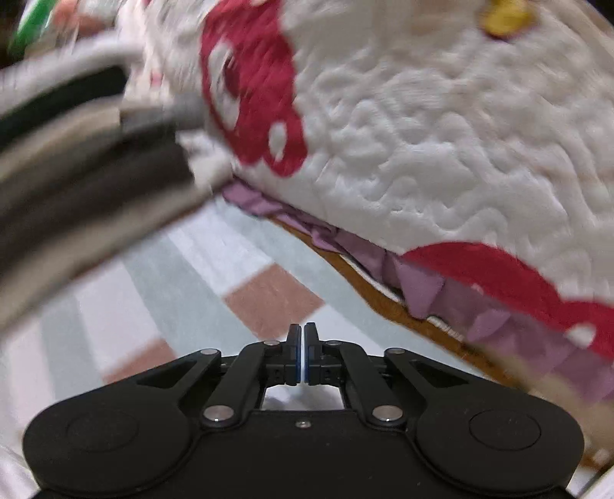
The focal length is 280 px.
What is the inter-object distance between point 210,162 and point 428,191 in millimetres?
271

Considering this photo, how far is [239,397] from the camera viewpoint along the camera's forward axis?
0.063m

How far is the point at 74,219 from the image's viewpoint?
0.230 meters

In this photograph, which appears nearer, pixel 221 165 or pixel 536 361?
pixel 536 361

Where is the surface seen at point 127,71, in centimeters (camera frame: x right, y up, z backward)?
(-19.3, 21.6, -21.7)

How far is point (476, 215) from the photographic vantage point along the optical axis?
16.1cm

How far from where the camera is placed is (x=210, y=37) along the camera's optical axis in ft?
0.880

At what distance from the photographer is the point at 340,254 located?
29.4 cm

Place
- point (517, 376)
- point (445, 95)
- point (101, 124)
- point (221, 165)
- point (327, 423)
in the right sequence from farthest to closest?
point (221, 165) > point (101, 124) > point (517, 376) > point (445, 95) > point (327, 423)

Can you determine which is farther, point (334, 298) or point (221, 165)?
point (221, 165)

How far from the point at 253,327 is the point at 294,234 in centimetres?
12.1

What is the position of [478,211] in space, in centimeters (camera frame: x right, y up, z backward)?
(11.5, 3.6, -15.9)

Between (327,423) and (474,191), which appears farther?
(474,191)

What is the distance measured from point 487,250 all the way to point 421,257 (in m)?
0.057

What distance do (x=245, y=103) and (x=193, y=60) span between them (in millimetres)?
160

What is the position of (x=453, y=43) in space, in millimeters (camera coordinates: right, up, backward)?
(89, 132, -112)

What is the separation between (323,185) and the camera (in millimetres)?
256

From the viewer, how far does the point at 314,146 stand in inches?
9.49

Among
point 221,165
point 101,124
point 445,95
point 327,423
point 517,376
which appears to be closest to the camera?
point 327,423

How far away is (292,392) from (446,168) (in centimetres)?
19.2

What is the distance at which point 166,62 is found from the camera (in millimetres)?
376

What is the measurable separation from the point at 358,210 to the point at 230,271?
13.7 centimetres

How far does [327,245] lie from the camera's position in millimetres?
298
